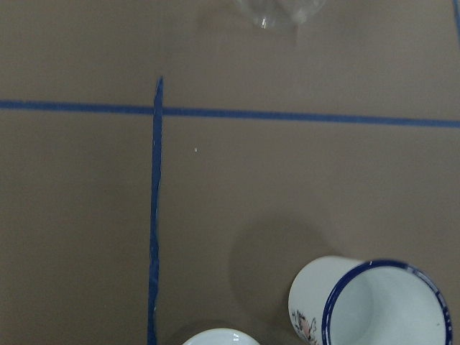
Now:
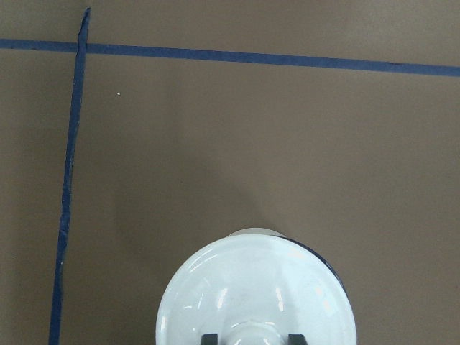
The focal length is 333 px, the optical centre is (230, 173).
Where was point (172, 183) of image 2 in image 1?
[248, 225]
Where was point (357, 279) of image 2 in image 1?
hidden
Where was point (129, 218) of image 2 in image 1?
[214, 260]
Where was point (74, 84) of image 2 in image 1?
[154, 143]
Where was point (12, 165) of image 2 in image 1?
[99, 221]
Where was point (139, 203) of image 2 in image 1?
[221, 246]
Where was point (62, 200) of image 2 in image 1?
[151, 250]
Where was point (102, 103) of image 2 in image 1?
[181, 159]
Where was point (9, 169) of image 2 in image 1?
[96, 225]
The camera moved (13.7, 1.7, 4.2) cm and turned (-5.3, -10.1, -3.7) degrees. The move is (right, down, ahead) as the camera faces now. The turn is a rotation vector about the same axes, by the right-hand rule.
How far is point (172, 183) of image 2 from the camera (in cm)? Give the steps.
In image 1: (248, 225)
Lens distortion: small
Corrected for the turn = (248, 225) rotated by (5.3, 10.1, 3.7) degrees = (305, 198)
Parallax in x = 305 - 172 = 133 px
Pixels from centre = 305 - 230 = 75 px
Depth = (focal length * move right - pixels from centre * move ahead) / parallax = (333 * 13.7 - 75 * 4.2) / 133 = (4562.1 - 315) / 133 = 4247.1 / 133 = 31.9 cm
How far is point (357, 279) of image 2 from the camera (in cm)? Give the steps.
In image 1: hidden, so can't triangulate
Depth by eye ≈ 31.3 cm
